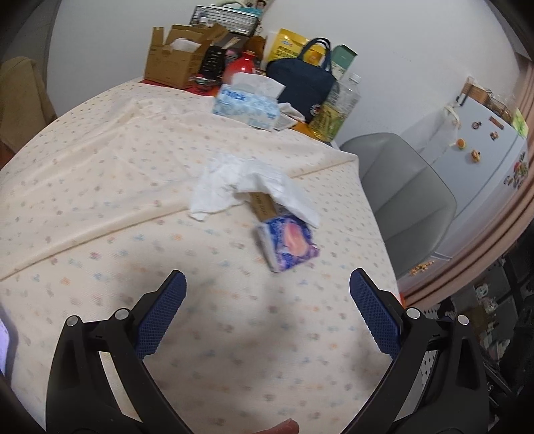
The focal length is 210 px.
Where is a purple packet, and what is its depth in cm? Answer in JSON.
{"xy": [287, 245], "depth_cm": 20.3}
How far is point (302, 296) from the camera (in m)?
0.202
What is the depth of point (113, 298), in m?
0.123
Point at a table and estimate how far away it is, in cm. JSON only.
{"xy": [100, 187], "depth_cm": 17.4}
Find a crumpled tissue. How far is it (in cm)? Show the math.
Pixel: (247, 187)
Opposite edges: (194, 186), (304, 193)
Size in the image = √((304 - 194)² + (193 - 186)²) = 110 px
Actual size ≈ 12.2 cm
Distance = focal length · actual size / size in the image = 210 · 12.2 / 110 = 23.3 cm
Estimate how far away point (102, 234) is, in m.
0.146
